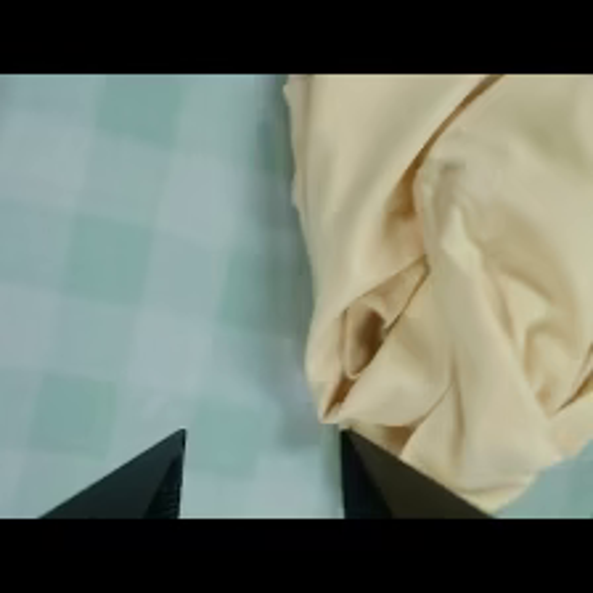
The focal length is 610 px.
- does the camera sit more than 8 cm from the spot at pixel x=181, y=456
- yes
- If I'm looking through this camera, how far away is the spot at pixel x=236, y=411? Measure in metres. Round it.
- approximately 0.34 m
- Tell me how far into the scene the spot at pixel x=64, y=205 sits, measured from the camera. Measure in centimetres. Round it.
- approximately 30 cm
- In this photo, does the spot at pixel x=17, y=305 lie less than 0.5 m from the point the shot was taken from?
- yes
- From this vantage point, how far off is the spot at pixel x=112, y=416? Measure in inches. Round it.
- approximately 13 in
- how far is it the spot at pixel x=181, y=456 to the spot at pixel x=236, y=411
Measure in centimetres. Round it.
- approximately 16 cm
